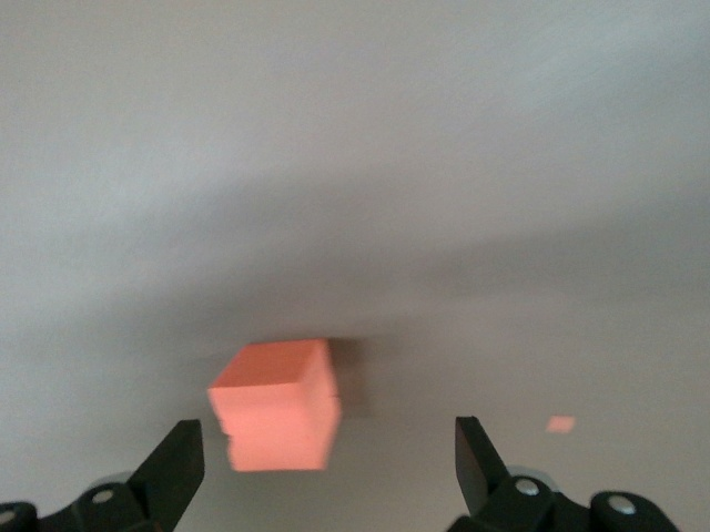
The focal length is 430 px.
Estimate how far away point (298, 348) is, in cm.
29.2
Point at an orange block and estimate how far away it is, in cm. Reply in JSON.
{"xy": [279, 407], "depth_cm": 24.3}
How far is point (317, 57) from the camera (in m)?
0.251
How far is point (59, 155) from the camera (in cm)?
29.2
